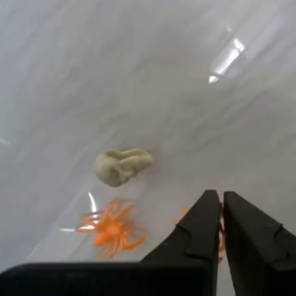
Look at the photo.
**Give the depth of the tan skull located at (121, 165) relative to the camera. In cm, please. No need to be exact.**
13

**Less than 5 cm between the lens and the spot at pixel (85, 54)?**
no

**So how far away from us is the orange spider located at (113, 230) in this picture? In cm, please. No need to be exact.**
15

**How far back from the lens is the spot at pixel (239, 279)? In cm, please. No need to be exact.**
8

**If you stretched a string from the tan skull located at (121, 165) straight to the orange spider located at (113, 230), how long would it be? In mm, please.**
38

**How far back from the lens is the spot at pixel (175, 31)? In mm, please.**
120

